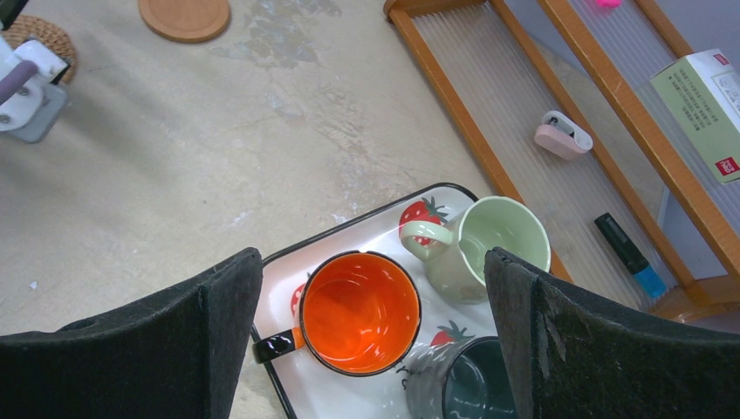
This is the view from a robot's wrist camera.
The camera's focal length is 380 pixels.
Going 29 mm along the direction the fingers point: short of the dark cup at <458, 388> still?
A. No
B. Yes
A
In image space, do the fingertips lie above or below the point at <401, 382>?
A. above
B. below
A
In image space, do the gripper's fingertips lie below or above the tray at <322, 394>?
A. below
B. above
B
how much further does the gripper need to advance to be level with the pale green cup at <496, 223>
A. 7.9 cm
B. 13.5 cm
B
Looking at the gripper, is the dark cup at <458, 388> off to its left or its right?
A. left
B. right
B
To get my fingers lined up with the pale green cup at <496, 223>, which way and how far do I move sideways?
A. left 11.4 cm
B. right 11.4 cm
B
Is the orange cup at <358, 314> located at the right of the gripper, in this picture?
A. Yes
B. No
B
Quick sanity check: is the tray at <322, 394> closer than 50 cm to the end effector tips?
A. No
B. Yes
B
